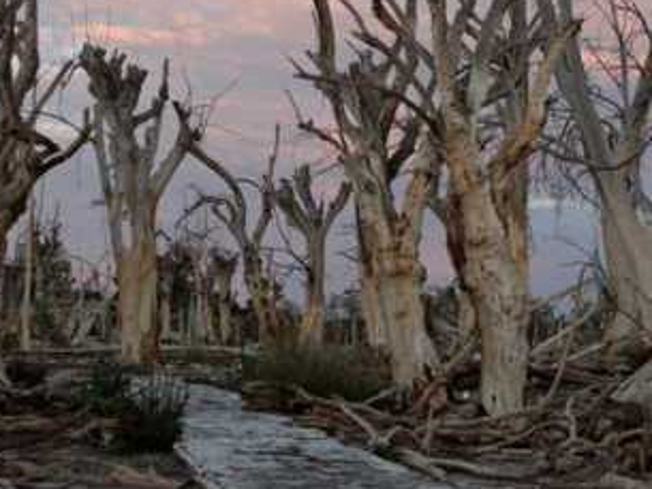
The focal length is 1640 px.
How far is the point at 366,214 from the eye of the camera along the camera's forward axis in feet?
65.9

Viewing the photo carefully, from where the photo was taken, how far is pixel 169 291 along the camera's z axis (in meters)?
48.5

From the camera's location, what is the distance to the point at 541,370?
679 inches

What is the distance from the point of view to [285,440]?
14.6m

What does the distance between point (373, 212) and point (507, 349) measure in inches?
195

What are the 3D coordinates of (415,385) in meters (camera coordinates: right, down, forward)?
(0.99, 1.56, 18.12)

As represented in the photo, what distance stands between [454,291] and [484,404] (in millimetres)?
26955

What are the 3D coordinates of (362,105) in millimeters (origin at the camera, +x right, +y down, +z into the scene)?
(449, -1714, 20235)

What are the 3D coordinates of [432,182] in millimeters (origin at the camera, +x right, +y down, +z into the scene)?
(1336, -774, 20479)

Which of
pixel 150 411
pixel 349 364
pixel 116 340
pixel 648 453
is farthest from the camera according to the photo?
pixel 116 340

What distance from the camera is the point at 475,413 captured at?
1606 cm

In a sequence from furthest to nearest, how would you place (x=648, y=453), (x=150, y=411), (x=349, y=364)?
(x=349, y=364), (x=150, y=411), (x=648, y=453)

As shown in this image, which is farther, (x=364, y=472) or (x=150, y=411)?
(x=150, y=411)

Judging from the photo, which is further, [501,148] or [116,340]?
[116,340]

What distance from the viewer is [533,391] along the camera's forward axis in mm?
18010

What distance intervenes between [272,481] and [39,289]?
34.4 metres

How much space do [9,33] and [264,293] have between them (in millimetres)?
15350

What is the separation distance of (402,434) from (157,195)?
16504mm

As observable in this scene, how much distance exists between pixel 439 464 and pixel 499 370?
3.63 meters

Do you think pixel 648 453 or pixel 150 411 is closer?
pixel 648 453

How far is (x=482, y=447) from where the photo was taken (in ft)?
45.2

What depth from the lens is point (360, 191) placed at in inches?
794

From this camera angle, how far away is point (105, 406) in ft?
51.2
